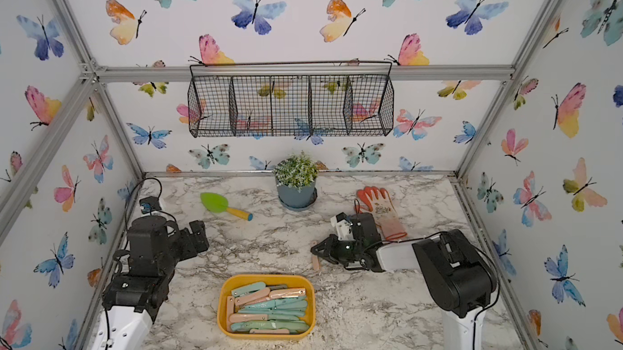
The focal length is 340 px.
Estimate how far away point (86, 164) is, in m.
0.976
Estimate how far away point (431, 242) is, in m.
0.601
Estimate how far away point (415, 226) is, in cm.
109.0
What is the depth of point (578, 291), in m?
0.776
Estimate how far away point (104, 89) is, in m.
0.985
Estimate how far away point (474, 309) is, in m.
0.579
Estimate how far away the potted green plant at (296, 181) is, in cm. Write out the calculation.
Real span ≈ 12.3 cm
Endpoints: (276, 184), (316, 178)
Apparent span = sqrt((316 - 276)^2 + (184 - 178)^2) = 40 px
Distance = focal length * real span / apparent span = 340 * 12.3 / 40 = 104.5 cm
